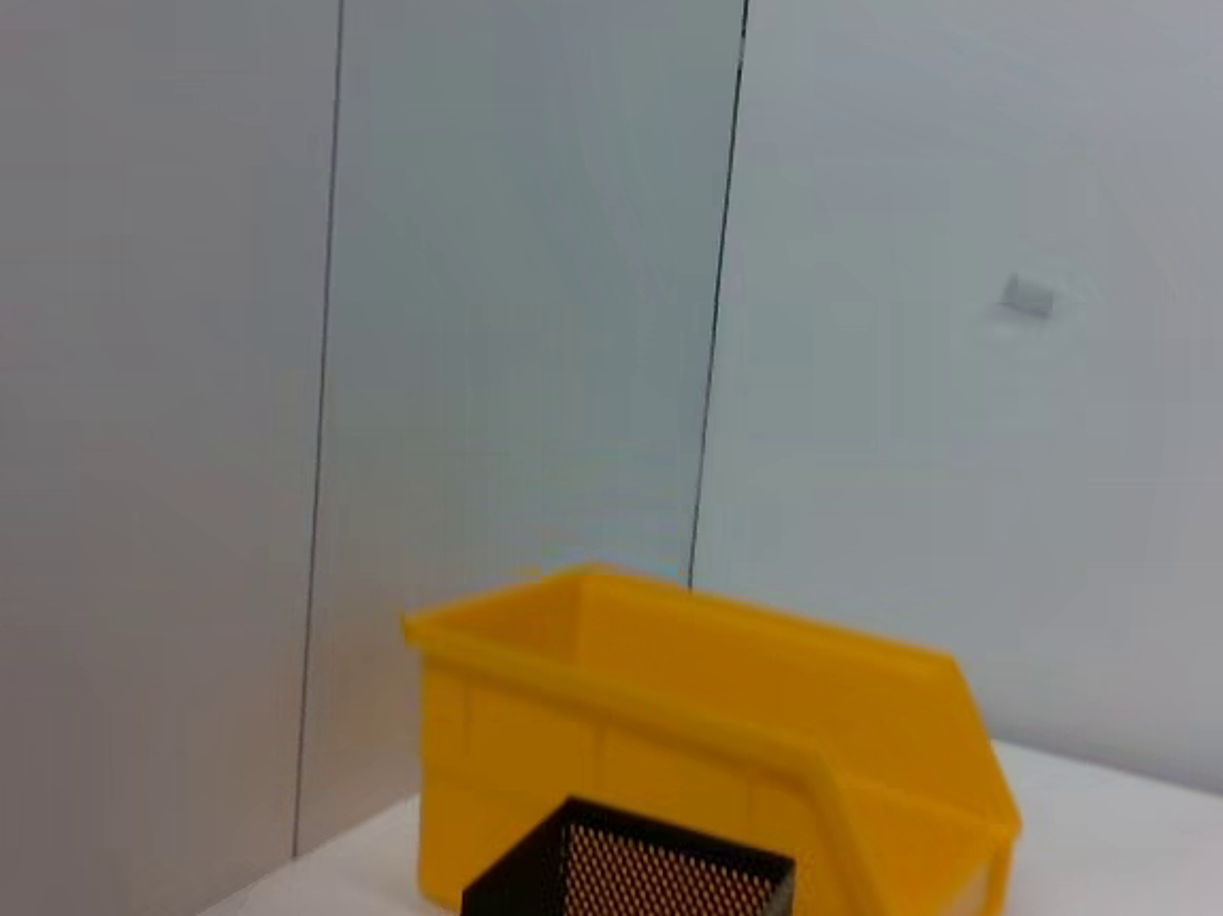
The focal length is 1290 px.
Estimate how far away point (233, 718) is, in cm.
53.3
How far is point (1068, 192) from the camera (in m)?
0.786
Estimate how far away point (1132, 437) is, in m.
0.778
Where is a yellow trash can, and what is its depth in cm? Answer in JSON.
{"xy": [710, 735], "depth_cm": 45.7}
